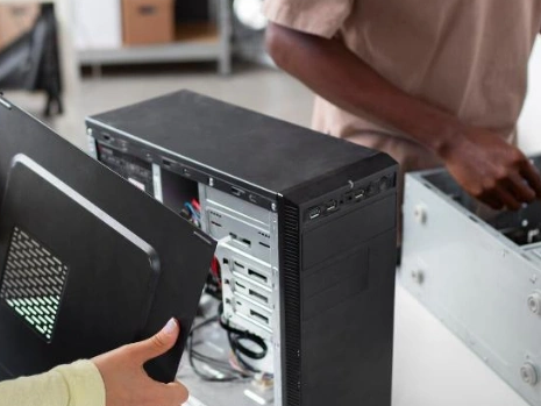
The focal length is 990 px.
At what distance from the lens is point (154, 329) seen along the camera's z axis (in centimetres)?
80

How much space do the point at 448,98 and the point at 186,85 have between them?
300 cm

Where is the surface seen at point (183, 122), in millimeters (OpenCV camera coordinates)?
(-93, -85, 1053)

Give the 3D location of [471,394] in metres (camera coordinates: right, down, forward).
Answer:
(0.23, 0.22, 1.12)

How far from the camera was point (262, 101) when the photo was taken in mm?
4287

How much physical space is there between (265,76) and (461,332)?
3522 millimetres

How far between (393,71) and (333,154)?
527mm

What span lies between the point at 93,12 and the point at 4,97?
141 inches

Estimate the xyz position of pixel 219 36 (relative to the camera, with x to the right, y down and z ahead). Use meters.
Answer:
(-0.24, -0.78, 4.64)

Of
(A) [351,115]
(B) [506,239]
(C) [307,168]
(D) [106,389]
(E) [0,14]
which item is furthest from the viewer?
(E) [0,14]

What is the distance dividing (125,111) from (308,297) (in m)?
0.34

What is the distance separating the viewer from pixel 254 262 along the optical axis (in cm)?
93

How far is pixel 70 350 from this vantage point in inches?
34.4

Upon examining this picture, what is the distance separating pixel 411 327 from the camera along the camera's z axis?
4.13 ft

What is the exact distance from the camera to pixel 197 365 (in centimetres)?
113

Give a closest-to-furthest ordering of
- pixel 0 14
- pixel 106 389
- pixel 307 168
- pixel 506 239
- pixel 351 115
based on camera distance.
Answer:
pixel 106 389 < pixel 307 168 < pixel 506 239 < pixel 351 115 < pixel 0 14

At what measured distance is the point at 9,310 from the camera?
950mm

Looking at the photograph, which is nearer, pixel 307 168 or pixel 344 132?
pixel 307 168

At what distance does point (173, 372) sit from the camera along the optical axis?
791 mm

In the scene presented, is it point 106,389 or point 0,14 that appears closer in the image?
point 106,389

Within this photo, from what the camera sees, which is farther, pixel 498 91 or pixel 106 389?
pixel 498 91

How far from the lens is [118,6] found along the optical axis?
14.6 feet

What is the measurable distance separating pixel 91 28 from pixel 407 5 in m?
3.27
